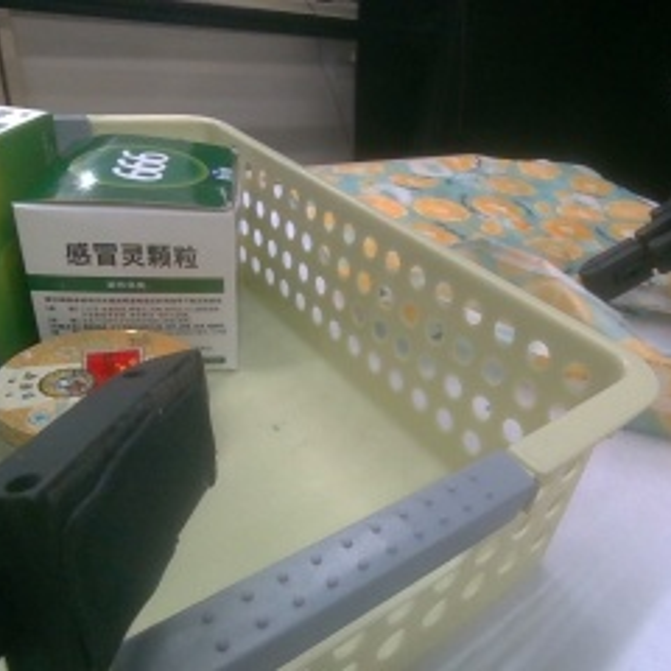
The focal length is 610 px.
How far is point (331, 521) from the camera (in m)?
0.211
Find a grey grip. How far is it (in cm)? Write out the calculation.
Location: (350, 574)
Edge pixels: (310, 548), (348, 623)
Size in the image = sqrt((348 - 310)^2 + (623 - 548)^2) = 84 px
True size ≈ 1.4 cm
Distance = focal length * true size / size in the image = 610 * 1.4 / 84 = 10.2 cm
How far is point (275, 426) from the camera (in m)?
0.246
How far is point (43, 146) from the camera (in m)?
0.251
